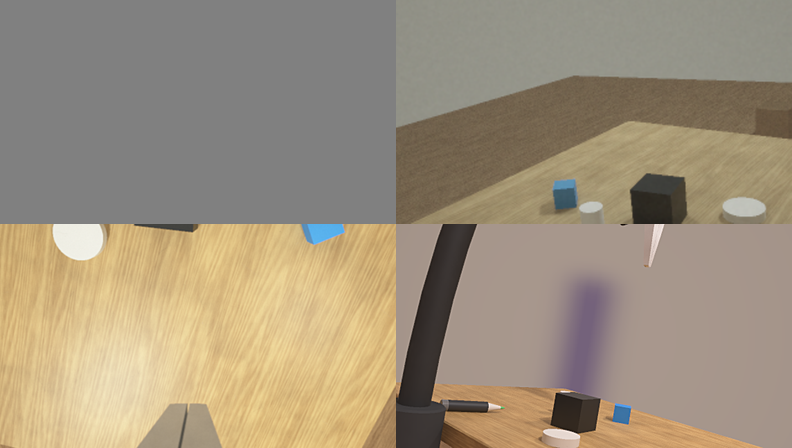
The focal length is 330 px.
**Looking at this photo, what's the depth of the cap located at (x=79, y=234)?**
36.8 cm

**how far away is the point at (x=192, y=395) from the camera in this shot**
44.6 cm

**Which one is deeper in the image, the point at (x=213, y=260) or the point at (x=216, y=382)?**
the point at (x=216, y=382)

